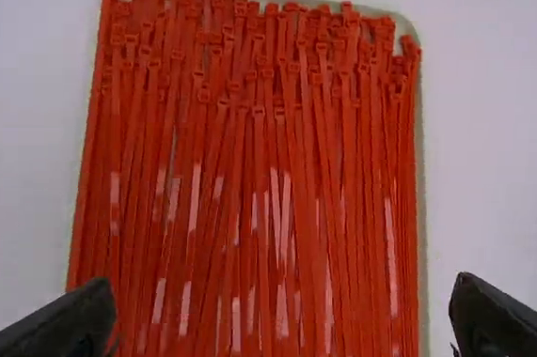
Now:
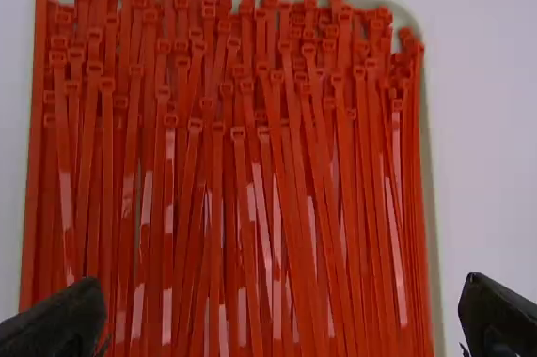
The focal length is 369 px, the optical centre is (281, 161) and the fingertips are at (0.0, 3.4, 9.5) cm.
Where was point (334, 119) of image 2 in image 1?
[340, 107]
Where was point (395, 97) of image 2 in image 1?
[394, 91]
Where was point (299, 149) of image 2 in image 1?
[309, 130]
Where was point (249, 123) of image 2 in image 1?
[268, 105]
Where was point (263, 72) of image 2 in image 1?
[283, 63]
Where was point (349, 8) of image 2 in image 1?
[357, 16]
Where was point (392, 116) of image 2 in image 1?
[391, 108]
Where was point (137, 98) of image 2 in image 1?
[177, 77]
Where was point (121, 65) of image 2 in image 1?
[166, 50]
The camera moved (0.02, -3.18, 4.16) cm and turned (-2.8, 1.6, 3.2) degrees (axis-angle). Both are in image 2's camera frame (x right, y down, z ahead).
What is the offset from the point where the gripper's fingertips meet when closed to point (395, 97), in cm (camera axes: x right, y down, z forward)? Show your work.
Same point in image 1: (394, 91)
Lens distortion: small
With the camera's turn undone = (394, 91) rotated by (2.8, -1.6, -3.2) degrees = (379, 67)
Shift in y = 67 - 97 = -30 px
Pixels from centre = 67 - 161 = -94 px
Depth = (focal length * move down - pixels from centre * move ahead) / shift = (369 * (-3.18) - (-94) * 4.16) / (-30) = (-1173.42 - (-391.04)) / (-30) = -782.38 / (-30) = 26.1 cm
Right of the camera = (x - centre x) * depth / focal length = (395 - 281) * 26.1 / 369 = 8.1 cm
Down from the camera = (y - centre y) * depth / focal length = (97 - 161) * 26.1 / 369 = -4.5 cm
From the fingertips = (right, down, depth) - fingertips = (8.1, -4.5, 26.1) - (0.0, 3.4, 9.5) = (8.1, -7.9, 16.6) cm
Between the fingers? no
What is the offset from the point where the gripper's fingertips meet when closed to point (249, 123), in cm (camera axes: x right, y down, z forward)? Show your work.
Same point in image 1: (268, 105)
Lens distortion: small
With the camera's turn undone = (268, 105) rotated by (2.8, -1.6, -3.2) degrees = (254, 87)
Shift in y = 87 - 123 = -36 px
Pixels from centre = 87 - 161 = -74 px
Depth = (focal length * move down - pixels from centre * move ahead) / shift = (369 * (-3.18) - (-74) * 4.16) / (-36) = (-1173.42 - (-307.84)) / (-36) = -865.58 / (-36) = 24.0 cm
Right of the camera = (x - centre x) * depth / focal length = (249 - 281) * 24.0 / 369 = -2.1 cm
Down from the camera = (y - centre y) * depth / focal length = (123 - 161) * 24.0 / 369 = -2.5 cm
From the fingertips = (right, down, depth) - fingertips = (-2.1, -2.5, 24.0) - (0.0, 3.4, 9.5) = (-2.1, -5.9, 14.5) cm
Between the fingers? no
